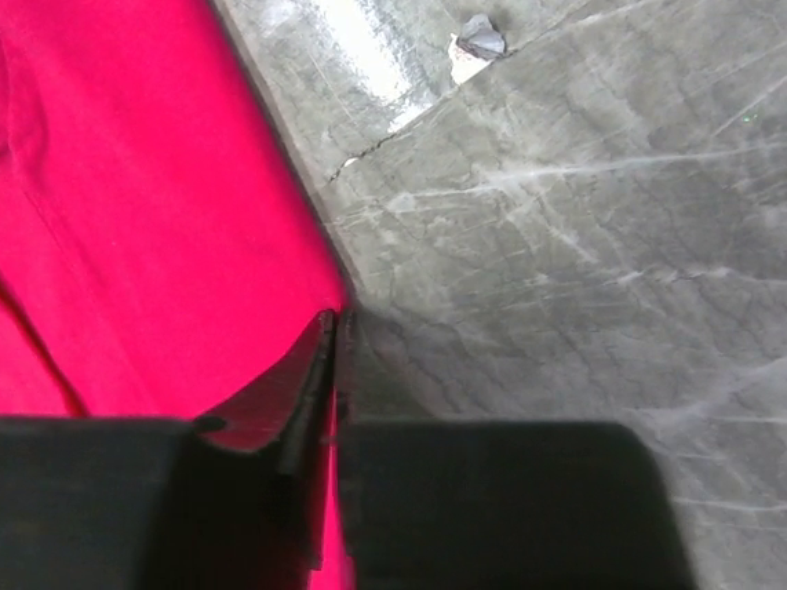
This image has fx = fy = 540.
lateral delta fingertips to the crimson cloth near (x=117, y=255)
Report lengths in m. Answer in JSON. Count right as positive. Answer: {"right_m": -0.074}
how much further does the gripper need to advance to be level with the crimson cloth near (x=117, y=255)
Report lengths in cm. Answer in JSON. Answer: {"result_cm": 3.3}
